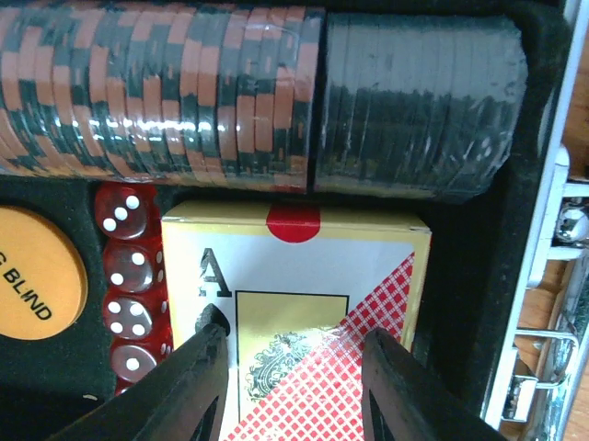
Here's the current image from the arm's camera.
> Quick one: depth of the red deck located at x=294, y=266 in inches? Number only.
3.4
> Find the distance between the chips located at x=184, y=92 and point x=328, y=354. Report lengths in inches. Number only.
2.8
> I'm wondering how far point x=94, y=333 is from the red deck located at x=294, y=266. Report lengths in inches. Number only.
3.5
> Which is closest to the camera between point x=385, y=265 and point x=314, y=62?
point x=314, y=62
> If you measured straight from point x=184, y=47 to point x=519, y=411 with a ruler, what would you get in inches? Number only.
4.7
> How distant is point x=314, y=62 from point x=385, y=265 in inches? Number only.
1.9
> Please compare point x=491, y=21 and point x=328, y=354 and say which is nearer to the camera.
point x=491, y=21
